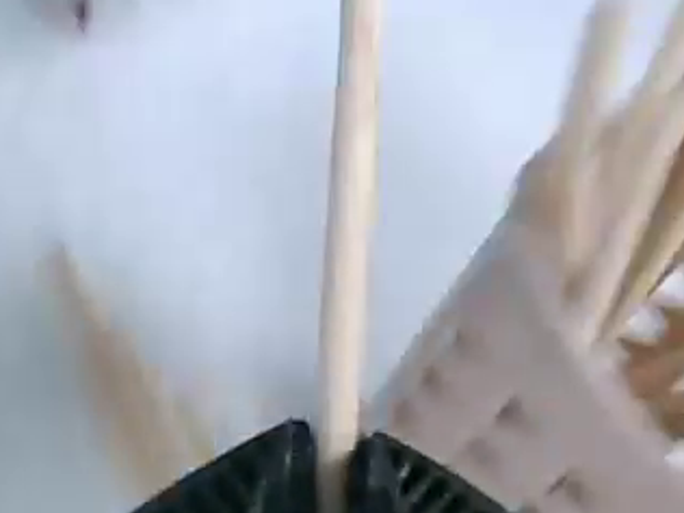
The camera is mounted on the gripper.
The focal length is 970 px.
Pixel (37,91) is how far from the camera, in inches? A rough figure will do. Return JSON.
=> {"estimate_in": 14}
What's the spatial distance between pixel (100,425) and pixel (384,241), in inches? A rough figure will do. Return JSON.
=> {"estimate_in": 5}
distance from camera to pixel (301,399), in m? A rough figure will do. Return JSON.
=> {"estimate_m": 0.32}
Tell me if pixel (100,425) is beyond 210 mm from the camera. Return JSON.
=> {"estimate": true}
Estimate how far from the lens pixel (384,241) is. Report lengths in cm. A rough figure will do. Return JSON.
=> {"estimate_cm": 37}
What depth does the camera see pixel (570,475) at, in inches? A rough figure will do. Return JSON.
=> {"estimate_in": 7}
